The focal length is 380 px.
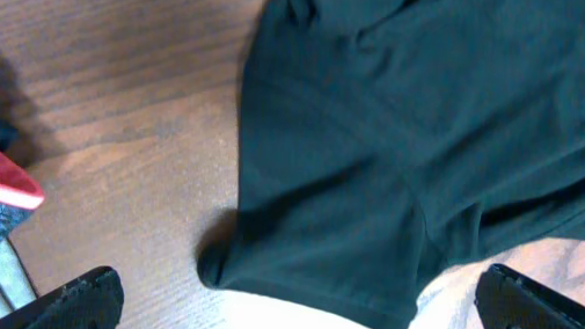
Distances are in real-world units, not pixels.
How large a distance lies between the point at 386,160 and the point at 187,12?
0.170 meters

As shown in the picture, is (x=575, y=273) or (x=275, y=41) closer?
(x=275, y=41)

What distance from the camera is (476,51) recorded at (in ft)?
0.924

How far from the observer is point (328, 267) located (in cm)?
25.7

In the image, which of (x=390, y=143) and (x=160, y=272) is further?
(x=390, y=143)

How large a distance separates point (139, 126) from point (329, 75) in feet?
0.432

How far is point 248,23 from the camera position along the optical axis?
0.840ft

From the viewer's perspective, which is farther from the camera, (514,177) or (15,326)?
(514,177)

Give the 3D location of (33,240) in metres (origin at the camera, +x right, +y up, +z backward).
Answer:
(-0.157, -0.046, -0.231)

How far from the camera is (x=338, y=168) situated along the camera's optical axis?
0.261m

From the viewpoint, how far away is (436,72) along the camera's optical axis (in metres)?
0.276

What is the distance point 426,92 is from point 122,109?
21.2cm

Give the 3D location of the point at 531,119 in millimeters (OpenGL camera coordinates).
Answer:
(184, 34, -283)

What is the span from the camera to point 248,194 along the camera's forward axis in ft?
0.828

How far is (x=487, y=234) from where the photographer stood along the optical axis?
0.275m

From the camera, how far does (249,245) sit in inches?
9.75

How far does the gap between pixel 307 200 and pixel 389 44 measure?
12.9 cm

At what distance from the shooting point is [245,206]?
252 millimetres

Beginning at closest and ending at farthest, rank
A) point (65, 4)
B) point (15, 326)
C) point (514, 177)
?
point (15, 326) → point (65, 4) → point (514, 177)

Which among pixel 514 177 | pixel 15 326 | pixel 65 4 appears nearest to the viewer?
pixel 15 326

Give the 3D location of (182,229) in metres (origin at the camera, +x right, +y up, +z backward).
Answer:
(-0.071, -0.042, -0.245)

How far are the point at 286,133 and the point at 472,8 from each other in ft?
0.576

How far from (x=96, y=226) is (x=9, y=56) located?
0.118 m
